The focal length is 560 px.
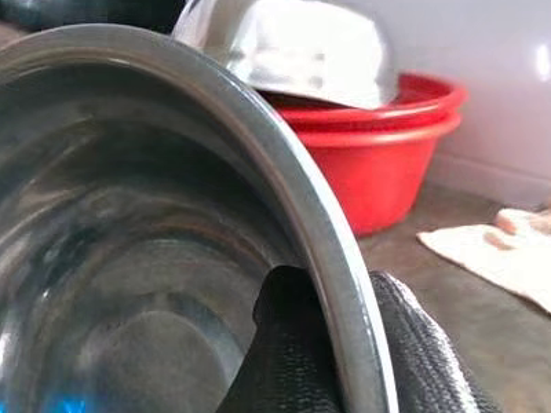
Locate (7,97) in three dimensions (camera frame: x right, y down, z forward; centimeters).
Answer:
(-5.2, -2.1, 11.2)

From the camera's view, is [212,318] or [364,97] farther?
[364,97]

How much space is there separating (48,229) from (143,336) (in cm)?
3.7

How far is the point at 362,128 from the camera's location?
389 mm

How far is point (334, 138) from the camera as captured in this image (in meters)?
0.38

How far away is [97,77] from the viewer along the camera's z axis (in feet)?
0.34

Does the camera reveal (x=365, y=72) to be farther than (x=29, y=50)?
Yes

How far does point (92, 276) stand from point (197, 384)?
0.04m

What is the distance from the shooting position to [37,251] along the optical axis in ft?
0.47

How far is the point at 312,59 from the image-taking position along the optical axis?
1.347ft

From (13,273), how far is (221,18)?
33.7 cm

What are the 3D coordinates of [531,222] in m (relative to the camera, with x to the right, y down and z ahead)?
(0.216, 0.014, 0.468)

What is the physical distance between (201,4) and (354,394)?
1.456 ft

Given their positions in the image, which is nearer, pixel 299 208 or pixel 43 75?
pixel 299 208

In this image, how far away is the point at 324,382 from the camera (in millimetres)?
62

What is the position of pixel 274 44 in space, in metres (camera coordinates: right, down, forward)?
(0.000, -0.118, 0.416)

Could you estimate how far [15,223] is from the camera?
141 millimetres

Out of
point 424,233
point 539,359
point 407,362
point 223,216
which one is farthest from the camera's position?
point 424,233

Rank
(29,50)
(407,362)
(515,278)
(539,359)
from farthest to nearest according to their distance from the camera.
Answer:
(515,278) > (539,359) > (29,50) > (407,362)

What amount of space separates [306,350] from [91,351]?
0.10 m

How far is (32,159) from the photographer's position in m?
0.13

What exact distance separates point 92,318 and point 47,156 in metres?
0.04

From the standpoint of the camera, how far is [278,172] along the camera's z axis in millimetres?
68
